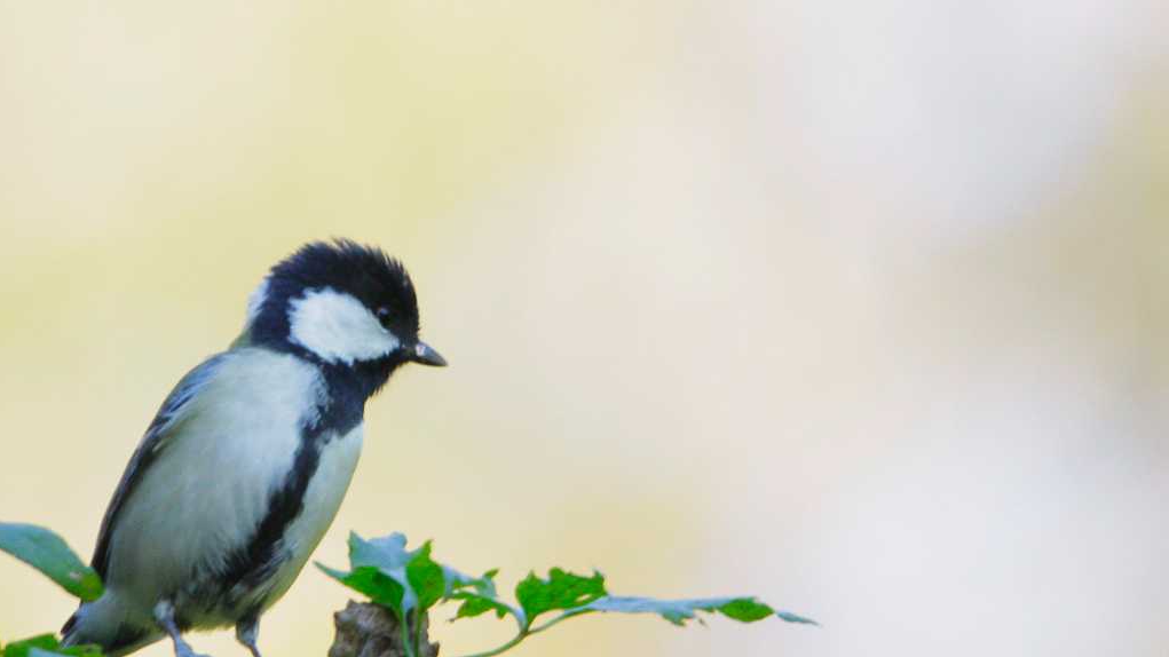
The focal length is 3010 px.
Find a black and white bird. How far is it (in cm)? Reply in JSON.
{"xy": [251, 457], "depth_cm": 57.8}
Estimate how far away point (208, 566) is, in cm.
57.6
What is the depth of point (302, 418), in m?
0.586
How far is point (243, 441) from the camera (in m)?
0.580
